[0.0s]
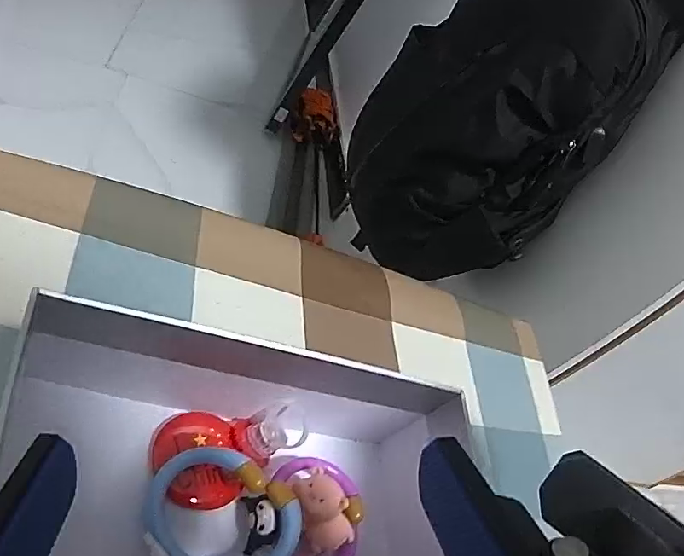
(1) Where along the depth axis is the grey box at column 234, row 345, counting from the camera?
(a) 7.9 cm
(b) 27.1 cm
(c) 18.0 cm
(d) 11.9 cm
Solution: c
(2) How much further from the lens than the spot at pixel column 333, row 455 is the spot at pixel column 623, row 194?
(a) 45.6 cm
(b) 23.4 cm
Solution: b
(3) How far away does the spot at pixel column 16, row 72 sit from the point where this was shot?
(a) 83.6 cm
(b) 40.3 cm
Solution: a
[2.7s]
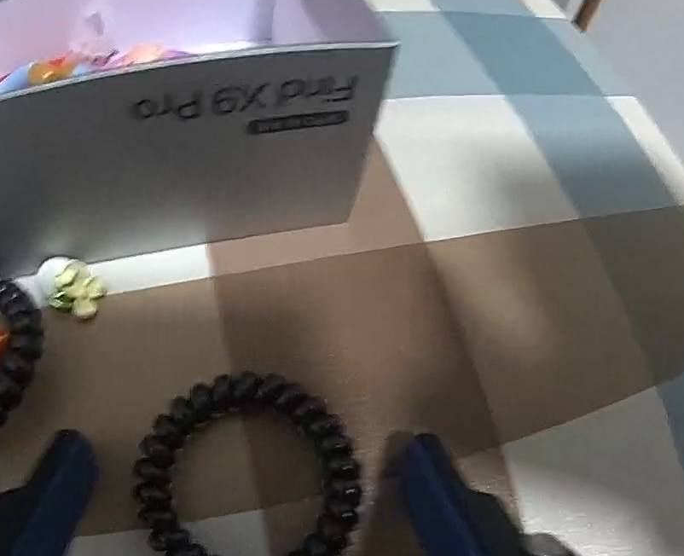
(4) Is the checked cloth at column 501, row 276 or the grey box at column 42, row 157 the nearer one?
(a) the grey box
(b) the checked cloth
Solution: a
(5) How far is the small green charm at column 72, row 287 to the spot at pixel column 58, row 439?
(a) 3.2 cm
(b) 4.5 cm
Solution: b
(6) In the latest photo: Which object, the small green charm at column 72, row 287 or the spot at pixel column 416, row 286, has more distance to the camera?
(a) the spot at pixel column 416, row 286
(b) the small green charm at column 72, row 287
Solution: a
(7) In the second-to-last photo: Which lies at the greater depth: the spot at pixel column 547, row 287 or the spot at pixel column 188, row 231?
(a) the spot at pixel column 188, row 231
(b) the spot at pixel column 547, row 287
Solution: b
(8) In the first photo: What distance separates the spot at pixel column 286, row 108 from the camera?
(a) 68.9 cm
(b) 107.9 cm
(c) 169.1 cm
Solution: b
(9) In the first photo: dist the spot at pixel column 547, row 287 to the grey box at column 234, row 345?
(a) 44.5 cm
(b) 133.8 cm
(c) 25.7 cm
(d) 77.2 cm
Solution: a
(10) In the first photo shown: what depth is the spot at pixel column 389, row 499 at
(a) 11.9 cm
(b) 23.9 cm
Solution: b
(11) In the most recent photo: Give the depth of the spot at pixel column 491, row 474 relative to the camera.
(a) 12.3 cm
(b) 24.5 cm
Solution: a
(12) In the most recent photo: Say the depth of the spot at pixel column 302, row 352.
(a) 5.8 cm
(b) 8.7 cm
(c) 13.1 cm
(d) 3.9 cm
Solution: c
